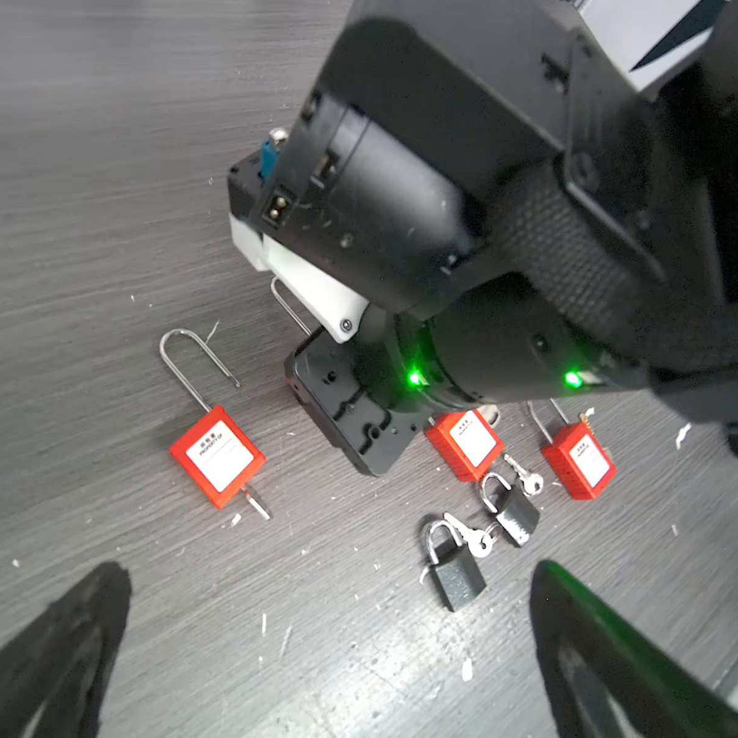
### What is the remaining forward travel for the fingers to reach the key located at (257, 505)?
It's 13.4 cm.

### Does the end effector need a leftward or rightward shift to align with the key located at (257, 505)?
For the key located at (257, 505), it's left.

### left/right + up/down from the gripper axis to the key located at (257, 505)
Move 3.9 cm left and 11.1 cm down.

